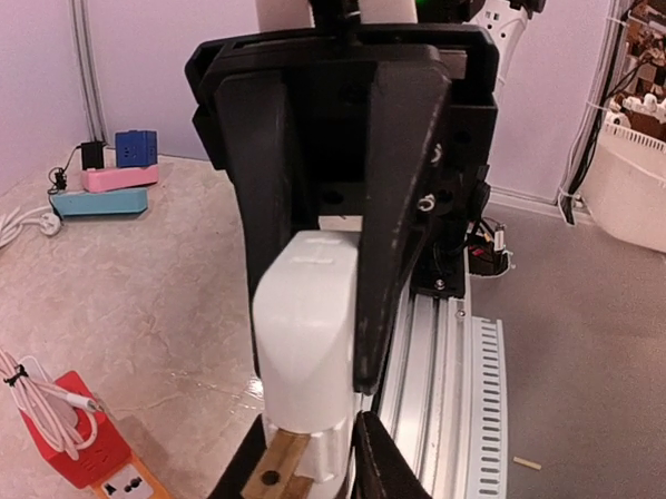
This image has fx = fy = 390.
(1) If the wrist camera were remounted upside down, on which side of the gripper would the aluminium rail at (443, 388) show up in its photos, left or right?
Solution: Left.
(2) To set a cup down right next to the aluminium rail at (443, 388), which side of the image should it go on, right or left?
Solution: Right.
(3) To bring the camera into contact with one of the aluminium rail at (443, 388) or the red power strip at (89, 461), which needs more travel?
Solution: The aluminium rail.
(4) As a shutter curtain closes across the frame starting from the right, which is hidden last, the red power strip at (89, 461) or the bare brass prong at (282, 466)?
Solution: The red power strip.
(5) If the red power strip at (89, 461) and the white socket block at (301, 321) were lined up directly in front of the lens without changing how far each is from it, which would stay fully visible, the white socket block at (301, 321) or the red power strip at (89, 461)?
Solution: The white socket block.
(6) Sweeping upward from the bottom border of the picture, would the white socket block at (301, 321) be reached after the bare brass prong at (282, 466)?
Solution: Yes.
